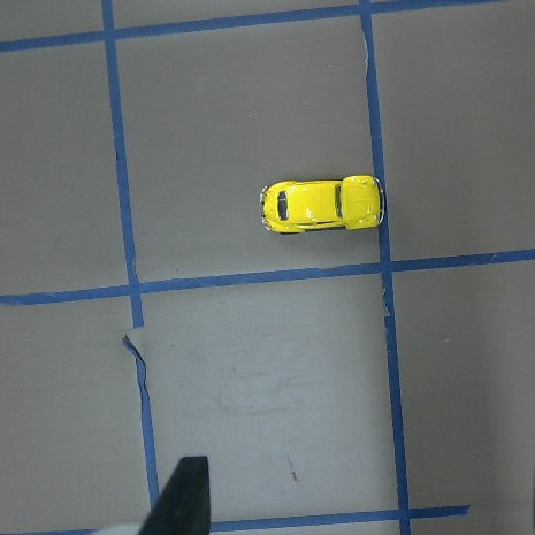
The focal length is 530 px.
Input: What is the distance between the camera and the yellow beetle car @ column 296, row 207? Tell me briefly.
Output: The z-distance from the camera to the yellow beetle car @ column 296, row 207 is 45.8 centimetres.
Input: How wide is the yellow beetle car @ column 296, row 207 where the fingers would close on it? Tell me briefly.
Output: The breadth of the yellow beetle car @ column 296, row 207 is about 4.2 centimetres.
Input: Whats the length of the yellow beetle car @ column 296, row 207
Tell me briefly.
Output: Measured along its longest side, the yellow beetle car @ column 296, row 207 is about 10.8 centimetres.
